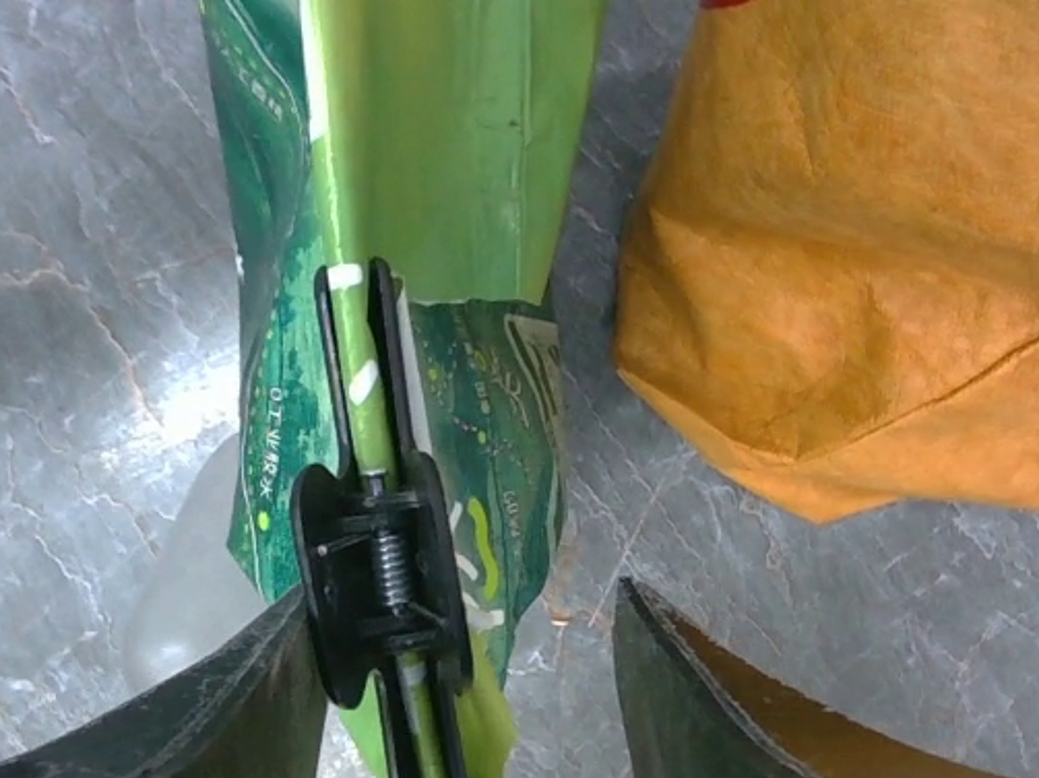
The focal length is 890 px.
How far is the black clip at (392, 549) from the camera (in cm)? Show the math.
True span ≈ 2.2 cm
Opposite edges: (303, 565), (451, 540)
Span in the image = √((451 − 303)² + (565 − 540)²) = 150 px
Depth = focal length × true span ÷ span in the image = 890 × 2.2 ÷ 150 = 13.1 cm
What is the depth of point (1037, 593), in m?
0.33
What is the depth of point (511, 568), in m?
0.21
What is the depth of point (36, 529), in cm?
35.6
